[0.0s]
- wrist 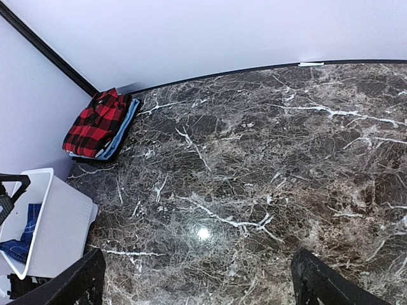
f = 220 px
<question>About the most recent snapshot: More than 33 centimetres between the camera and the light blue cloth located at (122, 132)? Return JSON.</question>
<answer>{"value": true}</answer>
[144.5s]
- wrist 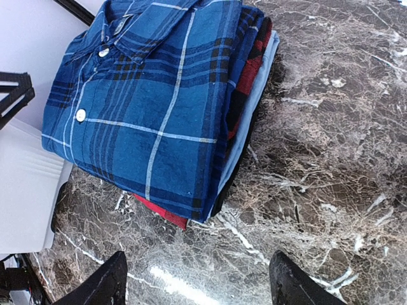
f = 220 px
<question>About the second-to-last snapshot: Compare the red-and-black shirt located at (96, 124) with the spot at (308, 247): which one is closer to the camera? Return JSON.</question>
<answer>{"value": "spot at (308, 247)"}</answer>
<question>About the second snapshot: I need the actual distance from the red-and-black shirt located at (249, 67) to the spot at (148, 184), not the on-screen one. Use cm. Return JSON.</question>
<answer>{"value_cm": 13.4}</answer>
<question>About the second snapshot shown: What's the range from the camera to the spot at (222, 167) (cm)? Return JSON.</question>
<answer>{"value_cm": 18.8}</answer>
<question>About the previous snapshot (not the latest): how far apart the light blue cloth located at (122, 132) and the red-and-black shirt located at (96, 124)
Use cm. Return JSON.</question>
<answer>{"value_cm": 9.3}</answer>
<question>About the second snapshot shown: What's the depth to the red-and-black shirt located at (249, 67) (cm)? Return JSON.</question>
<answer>{"value_cm": 18.4}</answer>
